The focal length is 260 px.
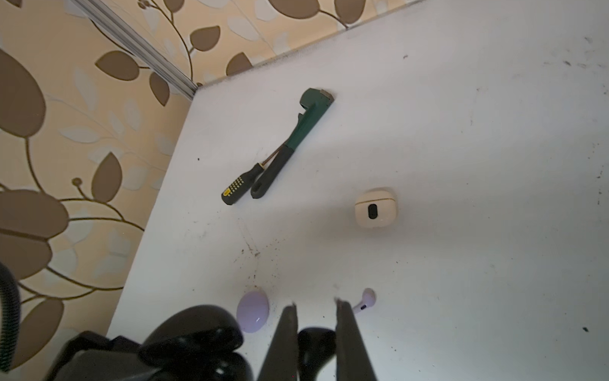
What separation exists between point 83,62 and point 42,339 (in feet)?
1.750

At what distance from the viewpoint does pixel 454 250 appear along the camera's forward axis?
0.288 meters

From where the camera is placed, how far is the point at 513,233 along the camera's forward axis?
266 mm

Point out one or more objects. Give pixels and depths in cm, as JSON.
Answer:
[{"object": "closed lavender case", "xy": [252, 310], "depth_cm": 36.8}, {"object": "black earbud", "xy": [314, 345], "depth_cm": 9.3}, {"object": "lavender earbud", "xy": [364, 299], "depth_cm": 31.0}, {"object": "black screwdriver", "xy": [242, 185], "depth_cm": 47.1}, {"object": "green wrench", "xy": [297, 138], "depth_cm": 45.9}, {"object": "closed cream case", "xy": [376, 209], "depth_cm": 32.6}]

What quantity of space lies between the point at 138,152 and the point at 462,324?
0.756 m

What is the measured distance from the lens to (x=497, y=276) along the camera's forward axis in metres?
0.261

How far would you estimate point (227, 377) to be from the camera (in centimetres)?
12.1

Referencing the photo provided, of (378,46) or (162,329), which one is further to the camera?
(378,46)

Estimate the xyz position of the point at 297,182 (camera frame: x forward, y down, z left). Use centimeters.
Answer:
(43.8, -1.5, 0.9)

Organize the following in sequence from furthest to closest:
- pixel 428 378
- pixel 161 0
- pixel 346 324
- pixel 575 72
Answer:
pixel 161 0 → pixel 575 72 → pixel 428 378 → pixel 346 324

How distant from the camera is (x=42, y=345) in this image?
1.698 feet

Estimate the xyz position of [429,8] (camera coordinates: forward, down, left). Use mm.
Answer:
(436, -311, -229)

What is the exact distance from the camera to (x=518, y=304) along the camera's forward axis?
0.246 meters

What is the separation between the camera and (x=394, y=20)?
0.467 metres

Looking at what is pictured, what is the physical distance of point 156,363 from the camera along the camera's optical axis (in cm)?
12.8

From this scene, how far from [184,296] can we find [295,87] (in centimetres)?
43.3

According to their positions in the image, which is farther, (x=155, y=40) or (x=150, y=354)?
(x=155, y=40)

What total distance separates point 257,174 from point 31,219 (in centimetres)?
43.4
